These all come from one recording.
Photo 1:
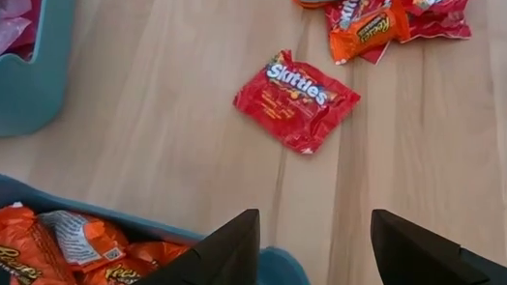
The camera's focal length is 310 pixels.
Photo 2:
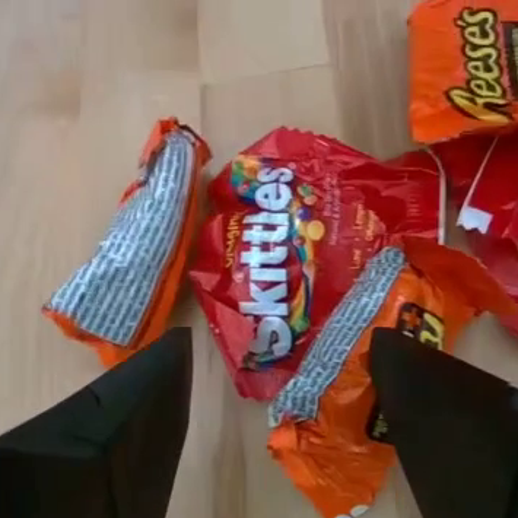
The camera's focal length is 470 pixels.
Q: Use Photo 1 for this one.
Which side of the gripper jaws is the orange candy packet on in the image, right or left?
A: left
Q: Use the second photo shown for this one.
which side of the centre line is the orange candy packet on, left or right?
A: right
